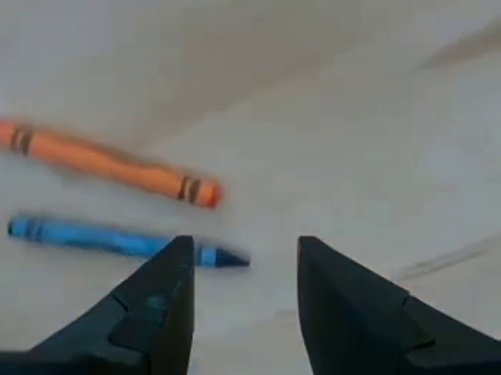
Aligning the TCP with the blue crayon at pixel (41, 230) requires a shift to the left.
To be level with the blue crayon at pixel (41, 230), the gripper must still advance 0.07 m.
